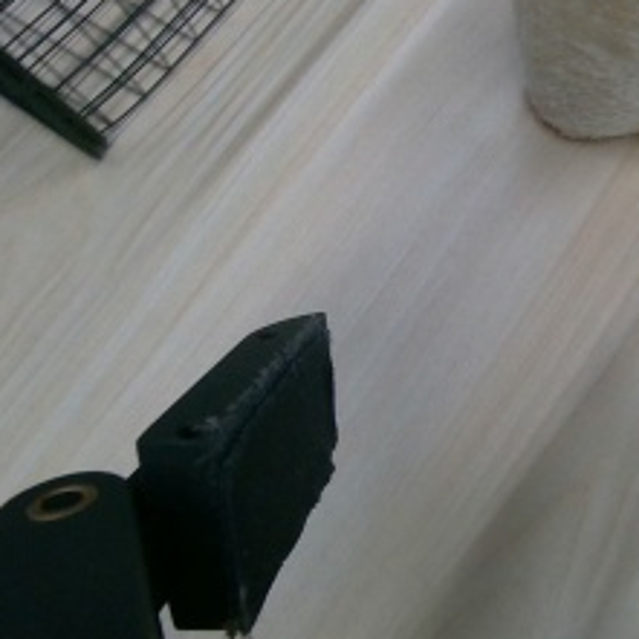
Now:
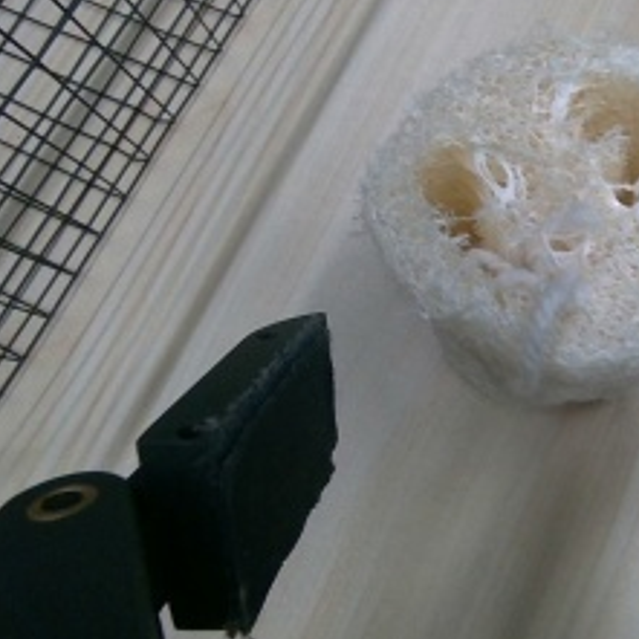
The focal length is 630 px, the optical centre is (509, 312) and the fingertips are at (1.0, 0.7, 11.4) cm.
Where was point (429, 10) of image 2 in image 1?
out of view
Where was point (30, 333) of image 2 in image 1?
[178, 52]
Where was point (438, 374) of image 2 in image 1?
[516, 117]
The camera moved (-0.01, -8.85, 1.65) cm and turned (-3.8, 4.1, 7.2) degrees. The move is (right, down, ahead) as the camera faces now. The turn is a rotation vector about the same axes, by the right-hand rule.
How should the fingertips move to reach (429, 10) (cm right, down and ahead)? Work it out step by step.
Same point in image 1: out of view, so can't triangulate
Estimated depth ≈ 19.4 cm
Right of the camera = (x − centre x) × depth ÷ focal length = (429 − 509) × 19.4 ÷ 630 = -2.5 cm
Down from the camera = (y − centre y) × depth ÷ focal length = (10 − 312) × 19.4 ÷ 630 = -9.3 cm
Offset = (right, down, depth) − fingertips = (-2.5, -9.3, 19.4) − (1.0, 0.7, 11.4) = (-3.5, -10.0, 8.0) cm
Between the fingers? no
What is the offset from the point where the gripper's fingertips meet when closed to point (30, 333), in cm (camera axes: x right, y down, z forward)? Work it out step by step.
Same point in image 1: (178, 52)
Lens distortion: small
Corrected for the turn = (178, 52) rotated by (3.8, -4.1, -7.2) degrees = (72, 39)
Parallax in y = 39 − 333 = -294 px
Pixels from centre = 39 − 312 = -273 px
Depth = (focal length × move down − pixels from centre × move ahead) ÷ parallax = (630 × (-8.85) − (-273) × 1.65) ÷ (-294) = (-5575.5 − (-450.45)) ÷ (-294) = -5125.05 ÷ (-294) = 17.4 cm
Right of the camera ≈ -13.4 cm
Down from the camera ≈ 0.6 cm
Offset = (right, down, depth) − fingertips = (-13.4, 0.6, 17.4) − (1.0, 0.7, 11.4) = (-14.4, -0.1, 6.0) cm
Between the fingers? no
